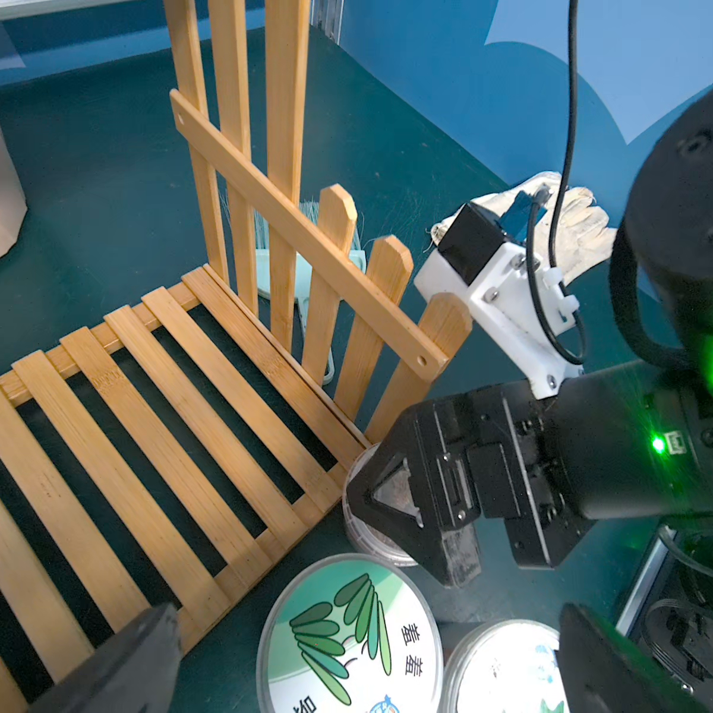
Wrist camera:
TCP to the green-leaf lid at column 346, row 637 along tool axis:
0.049 m
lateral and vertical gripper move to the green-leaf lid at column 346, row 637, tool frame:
left by 0.009 m / down by 0.084 m
